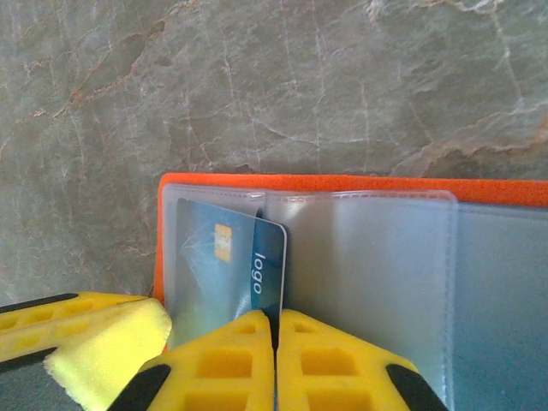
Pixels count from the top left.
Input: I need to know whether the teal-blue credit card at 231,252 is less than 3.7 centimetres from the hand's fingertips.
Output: Yes
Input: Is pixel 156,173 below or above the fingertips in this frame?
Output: Above
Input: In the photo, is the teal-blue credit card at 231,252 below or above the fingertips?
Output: Above
